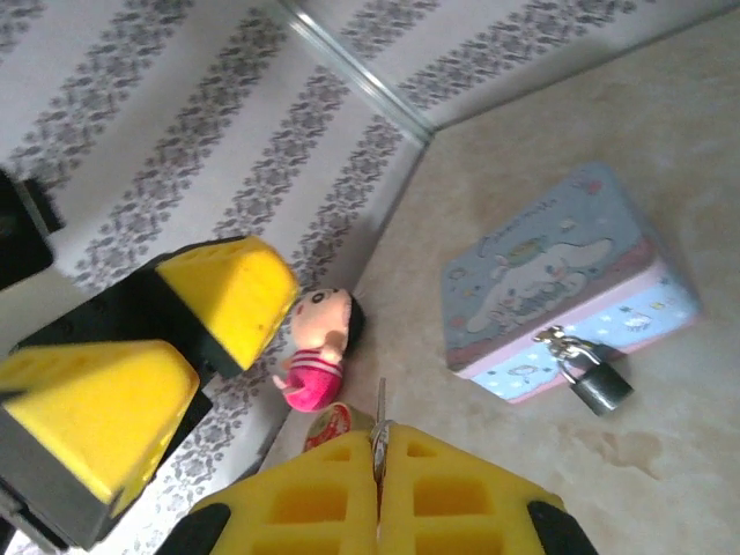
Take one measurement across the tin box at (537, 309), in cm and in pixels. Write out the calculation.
Actual size ≈ 17.5 cm
Opposite edges: (450, 368), (655, 231)
Apparent size = √((655 − 450)² + (368 − 231)²) = 247 px
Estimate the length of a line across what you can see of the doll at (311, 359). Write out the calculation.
Actual size ≈ 17.1 cm
Opposite edges: (293, 407), (339, 289)
Apparent size = √((339 − 293)² + (407 − 289)²) = 127 px
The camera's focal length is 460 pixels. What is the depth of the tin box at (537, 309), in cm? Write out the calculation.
Depth = focal length × actual size / apparent size = 460 × 17.5 / 247 = 32.6 cm
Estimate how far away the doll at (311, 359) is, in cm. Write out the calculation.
Depth = focal length × actual size / apparent size = 460 × 17.1 / 127 = 61.9 cm
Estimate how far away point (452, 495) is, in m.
0.07
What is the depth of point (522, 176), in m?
0.56
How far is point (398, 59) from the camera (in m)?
0.75
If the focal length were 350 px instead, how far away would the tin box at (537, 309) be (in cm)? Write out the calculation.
Depth = focal length × actual size / apparent size = 350 × 17.5 / 247 = 24.8 cm
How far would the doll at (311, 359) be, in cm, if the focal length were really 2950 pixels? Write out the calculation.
Depth = focal length × actual size / apparent size = 2950 × 17.1 / 127 = 397.2 cm
